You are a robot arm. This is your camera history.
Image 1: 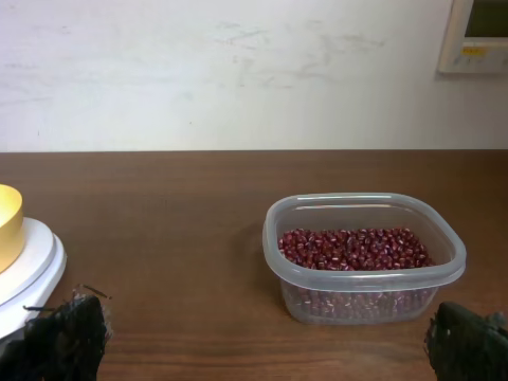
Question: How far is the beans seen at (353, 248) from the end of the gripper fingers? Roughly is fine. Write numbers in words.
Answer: two hundred thirty-seven millimetres

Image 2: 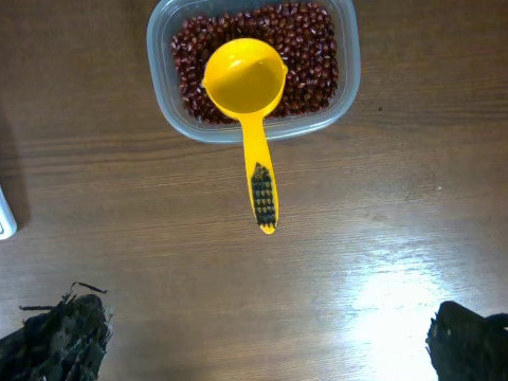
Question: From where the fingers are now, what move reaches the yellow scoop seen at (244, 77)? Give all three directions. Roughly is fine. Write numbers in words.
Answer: left by twenty-four millimetres, up by thirty-eight millimetres, forward by two hundred twenty millimetres

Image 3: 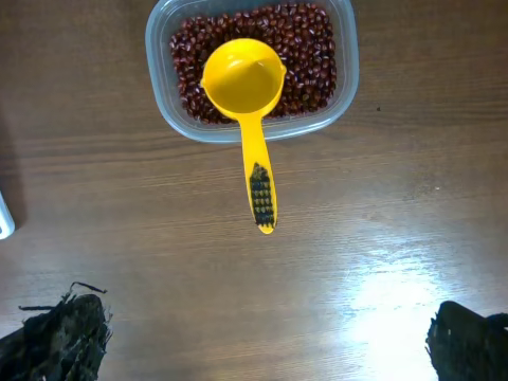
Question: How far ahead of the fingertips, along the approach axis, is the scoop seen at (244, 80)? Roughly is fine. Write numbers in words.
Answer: two hundred nineteen millimetres

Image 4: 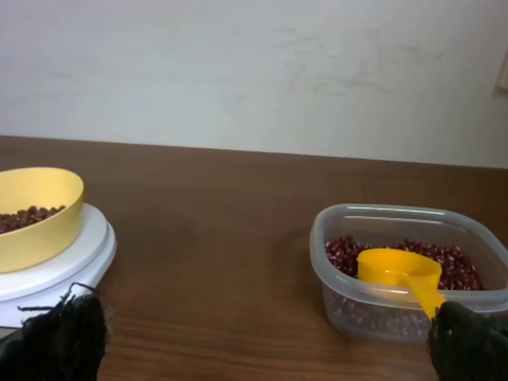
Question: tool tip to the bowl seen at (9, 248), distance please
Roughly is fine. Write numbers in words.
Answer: two hundred sixty-five millimetres

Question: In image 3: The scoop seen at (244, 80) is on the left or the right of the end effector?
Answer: left

